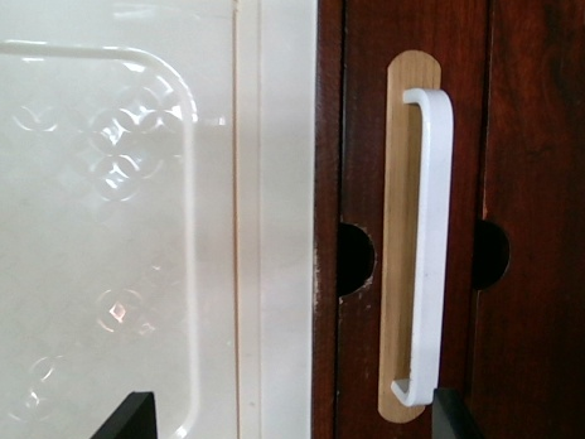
Which of the surface at (x=443, y=316) and the surface at (x=59, y=227) is at the greater distance from the camera? Format: JSON
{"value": "surface at (x=443, y=316)"}
Give the depth of the surface at (x=470, y=284) relative to the camera. (Unit: inches) Format: JSON
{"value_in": 10.8}
Of the surface at (x=221, y=158) and the surface at (x=537, y=351), which one is farther from the camera? Format: JSON
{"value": "surface at (x=537, y=351)"}
need distance the surface at (x=306, y=177) to the surface at (x=537, y=351)
(Unit: inches) Format: JSON
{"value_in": 7.1}
Can you tell how far the surface at (x=573, y=37) is from the camera? (Unit: inches) Format: JSON
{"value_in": 10.2}
